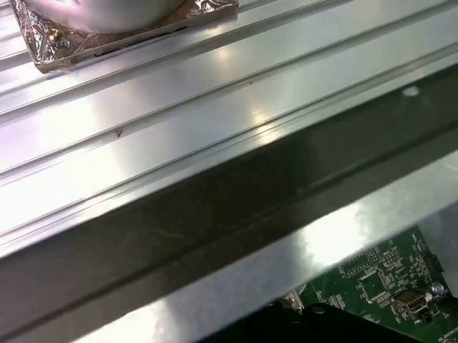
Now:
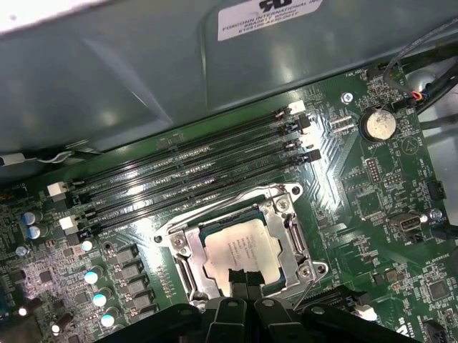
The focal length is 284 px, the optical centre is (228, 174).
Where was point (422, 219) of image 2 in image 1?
[427, 298]
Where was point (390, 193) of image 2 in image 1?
[390, 271]
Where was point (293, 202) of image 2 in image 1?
[299, 294]
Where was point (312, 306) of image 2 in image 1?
on the gripper
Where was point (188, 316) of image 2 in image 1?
on the gripper
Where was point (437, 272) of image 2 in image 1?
out of view
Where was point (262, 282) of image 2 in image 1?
out of view
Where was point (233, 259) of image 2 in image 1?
out of view
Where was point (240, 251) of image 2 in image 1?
out of view
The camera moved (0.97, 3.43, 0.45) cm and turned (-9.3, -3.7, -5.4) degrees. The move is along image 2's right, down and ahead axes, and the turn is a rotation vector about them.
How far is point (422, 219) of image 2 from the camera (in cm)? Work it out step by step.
Match in image 1: (427, 298)
Lens distortion: small
Corrected for the turn = (427, 298) rotated by (9.3, 3.7, 5.4) degrees = (432, 269)
Parallax in y = 269 - 219 = 50 px
Pixels from centre = 269 - 174 = 95 px
Depth = (focal length × move down - pixels from centre × move ahead) / parallax = (284 × 3.43 - 95 × 0.45) / 50 = (974.12 - 42.75) / 50 = 931.37 / 50 = 18.6 cm
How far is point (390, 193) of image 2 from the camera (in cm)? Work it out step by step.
Match in image 1: (390, 271)
Lens distortion: small
Corrected for the turn = (390, 271) rotated by (9.3, 3.7, 5.4) degrees = (399, 240)
Parallax in y = 240 - 193 = 47 px
Pixels from centre = 240 - 174 = 66 px
Depth = (focal length × move down - pixels from centre × move ahead) / parallax = (284 × 3.43 - 66 × 0.45) / 47 = (974.12 - 29.7) / 47 = 944.42 / 47 = 20.1 cm
